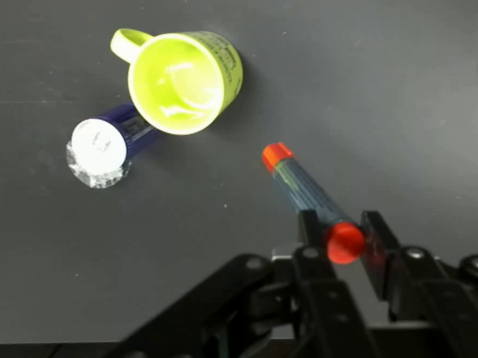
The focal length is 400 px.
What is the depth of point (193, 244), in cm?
52.6
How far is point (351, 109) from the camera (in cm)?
42.8
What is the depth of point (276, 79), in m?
0.425
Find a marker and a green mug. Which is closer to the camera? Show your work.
Marker: pixel (341, 239), depth ≈ 16.0 cm
Green mug: pixel (186, 67), depth ≈ 38.0 cm
Comparison: 16.0 < 38.0
Closer: marker
